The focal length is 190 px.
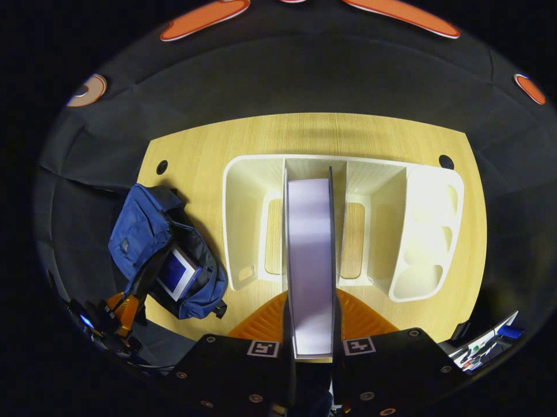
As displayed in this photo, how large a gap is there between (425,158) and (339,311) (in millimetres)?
475

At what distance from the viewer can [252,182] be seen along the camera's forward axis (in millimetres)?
325

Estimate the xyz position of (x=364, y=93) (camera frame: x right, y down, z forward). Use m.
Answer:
(0.163, -0.273, 0.284)

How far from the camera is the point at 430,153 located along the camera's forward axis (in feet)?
1.147

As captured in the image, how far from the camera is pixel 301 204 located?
0.379 feet

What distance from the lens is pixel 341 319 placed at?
8.6 cm

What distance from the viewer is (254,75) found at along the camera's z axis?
0.831ft

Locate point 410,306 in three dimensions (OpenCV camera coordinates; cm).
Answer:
(30.3, 26.7, 30.2)

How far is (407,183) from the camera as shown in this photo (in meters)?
0.197

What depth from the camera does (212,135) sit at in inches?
19.17

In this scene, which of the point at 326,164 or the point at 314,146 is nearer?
the point at 326,164

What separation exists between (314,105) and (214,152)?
292 millimetres

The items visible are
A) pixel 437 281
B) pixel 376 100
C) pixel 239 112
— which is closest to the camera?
pixel 437 281

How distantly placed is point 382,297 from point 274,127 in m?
0.539

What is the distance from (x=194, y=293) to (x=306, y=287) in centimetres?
40.3

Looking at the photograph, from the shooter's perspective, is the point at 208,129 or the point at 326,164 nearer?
the point at 326,164

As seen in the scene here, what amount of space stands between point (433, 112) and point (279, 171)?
0.419m

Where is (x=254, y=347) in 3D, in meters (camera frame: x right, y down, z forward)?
(-0.014, 0.071, 0.062)

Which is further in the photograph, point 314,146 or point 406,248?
point 314,146

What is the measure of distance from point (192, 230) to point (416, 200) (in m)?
0.445

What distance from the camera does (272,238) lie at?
399 mm

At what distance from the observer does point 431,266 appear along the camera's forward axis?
0.640 ft

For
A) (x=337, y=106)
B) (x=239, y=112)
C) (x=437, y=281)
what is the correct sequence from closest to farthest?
1. (x=437, y=281)
2. (x=337, y=106)
3. (x=239, y=112)
